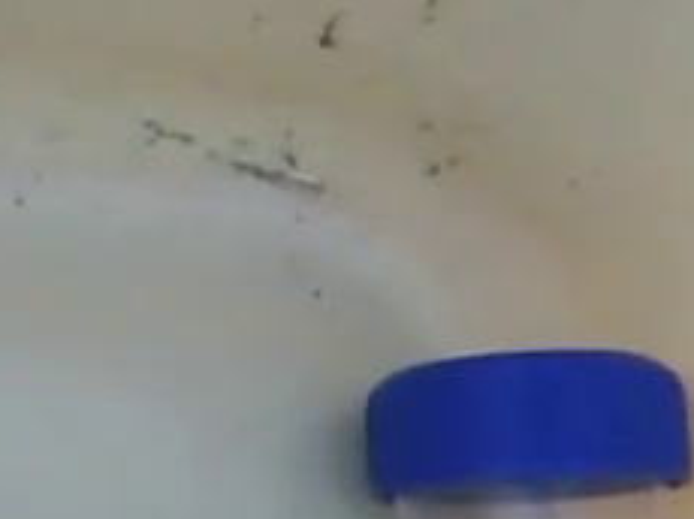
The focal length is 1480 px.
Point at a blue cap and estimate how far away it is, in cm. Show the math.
Position in the image: (508, 423)
Opposite edges: (365, 428), (685, 420)
Size in pixels = √((685 - 365)² + (428 - 420)²) = 320 px
True size ≈ 3.3 cm
Depth = focal length × true size / size in pixels = 1480 × 3.3 / 320 = 15.3 cm
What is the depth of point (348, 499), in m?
0.167
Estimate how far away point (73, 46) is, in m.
0.153
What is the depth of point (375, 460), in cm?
16.1
